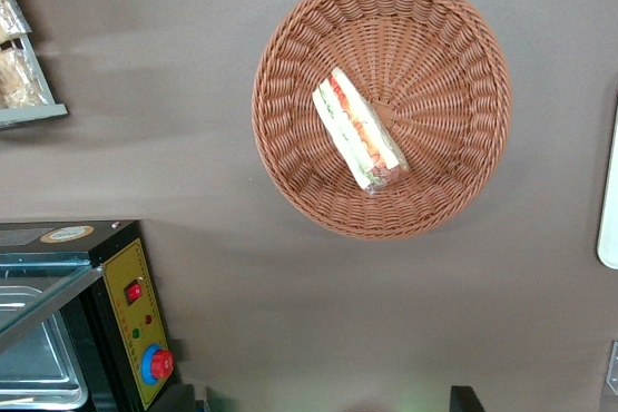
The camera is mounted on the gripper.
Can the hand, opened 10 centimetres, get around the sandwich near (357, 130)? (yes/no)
Yes.
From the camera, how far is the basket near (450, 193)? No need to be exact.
54 centimetres.
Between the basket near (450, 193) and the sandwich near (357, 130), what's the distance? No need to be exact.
15 centimetres.
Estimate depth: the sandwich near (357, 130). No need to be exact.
46 centimetres.
